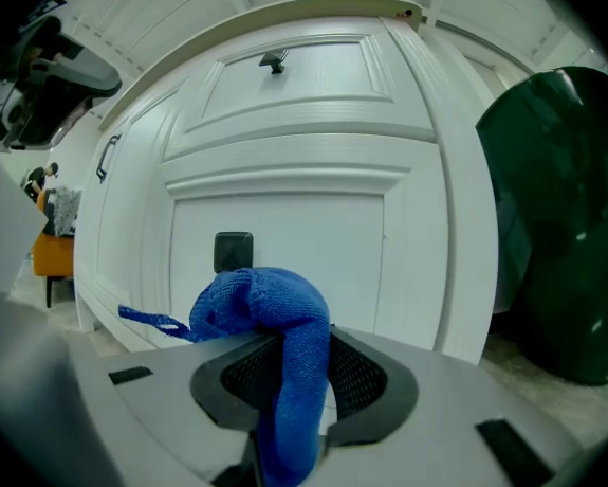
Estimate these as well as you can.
### How far is the spot at (376, 104) to the blue cloth located at (261, 303)?
It comes to 17 cm.

### Relative to the camera, is the blue cloth located at (261, 303) farther off than the spot at (338, 259)?
no

### Depth estimate for the spot at (343, 152), please.
Looks like 11 cm.

### Farther one, the spot at (442, 288) or the spot at (277, 140)?
The spot at (277, 140) is further away.

### how far apart the spot at (251, 390) and the spot at (343, 152)
About 15 cm, straight-line.

### What's the depth to the spot at (251, 390)?
Roughly 6 cm.

### I want to know how far the spot at (376, 104) is from the camera.
The camera is 10 cm from the spot at (376, 104).

### What is the distance between the camera and the spot at (259, 176)?
Depth: 12 cm.

